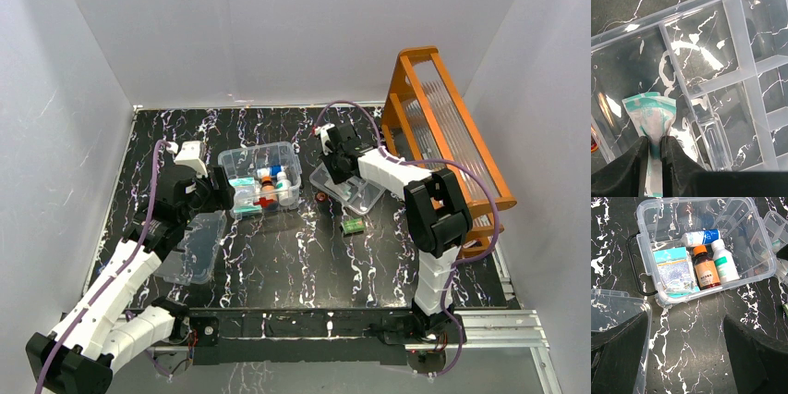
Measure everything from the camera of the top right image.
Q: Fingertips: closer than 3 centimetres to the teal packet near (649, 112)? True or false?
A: True.
